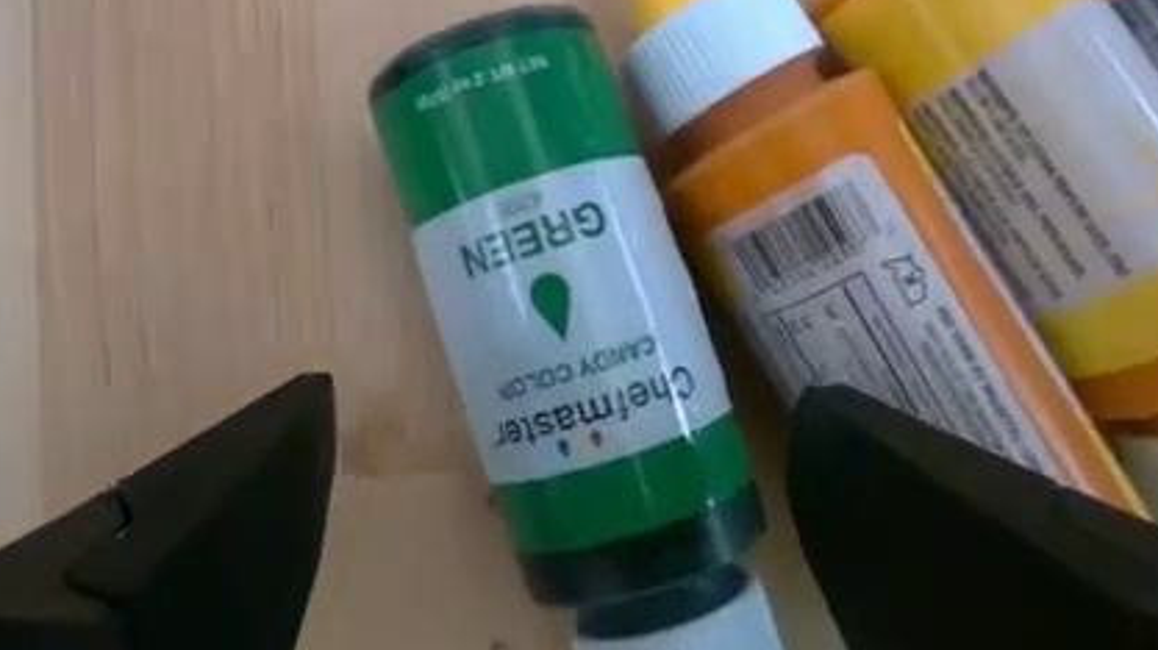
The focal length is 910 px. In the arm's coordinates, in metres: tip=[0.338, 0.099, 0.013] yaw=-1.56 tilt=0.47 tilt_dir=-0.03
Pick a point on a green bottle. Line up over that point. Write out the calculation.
Green bottle: pixel (570, 418)
Going straight down, the gripper lands at: (571, 410)
Error right in the picture ≈ 0.000 m
Error up in the picture ≈ 0.000 m
Picture right, in the arm's axes = (cos(yaw), sin(yaw)) = (cos(-1.56), sin(-1.56)) = (0.011, -1.000)
Picture up, in the arm's axes = (-sin(yaw), cos(yaw)) = (1.000, 0.011)
Move = error right · picture right + error up · picture up = 0.000 · (0.011, -1.000) + 0.000 · (1.000, 0.011) = (0.000, 0.000) m
Goal = tip + move = (0.338, 0.099) + (0.000, 0.000) = (0.338, 0.099) m
Distance to move = √(0.000² + 0.000²) = 0.000 m
Lined up to begin with (within 0.02 m)? 0.000 < 0.02, so yes
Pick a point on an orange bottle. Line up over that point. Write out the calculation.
Orange bottle: pixel (878, 279)
Going straight down, the gripper lands at: (571, 410)
Error right in the picture ≈ 0.035 m
Error up in the picture ≈ 0.016 m
Picture right, in the arm's axes = (cos(yaw), sin(yaw)) = (cos(-1.56), sin(-1.56)) = (0.011, -1.000)
Picture up, in the arm's axes = (-sin(yaw), cos(yaw)) = (1.000, 0.011)
Move = error right · picture right + error up · picture up = 0.035 · (0.011, -1.000) + 0.016 · (1.000, 0.011) = (0.016, -0.035) m
Goal = tip + move = (0.338, 0.099) + (0.016, -0.035) = (0.354, 0.064) m
Distance to move = √(0.016² + (-0.035)²) = 0.038 m
Lined up to begin with (within 0.02 m)? 0.038 ≥ 0.02, so no
